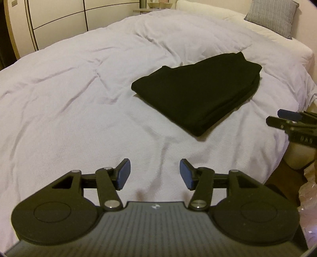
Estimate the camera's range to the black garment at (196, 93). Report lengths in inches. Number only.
13.7

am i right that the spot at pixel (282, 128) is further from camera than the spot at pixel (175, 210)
Yes.

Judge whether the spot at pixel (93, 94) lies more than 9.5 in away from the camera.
Yes.

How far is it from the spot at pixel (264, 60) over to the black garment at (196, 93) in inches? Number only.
20.4

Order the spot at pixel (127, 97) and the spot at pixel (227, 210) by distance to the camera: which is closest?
spot at pixel (227, 210)

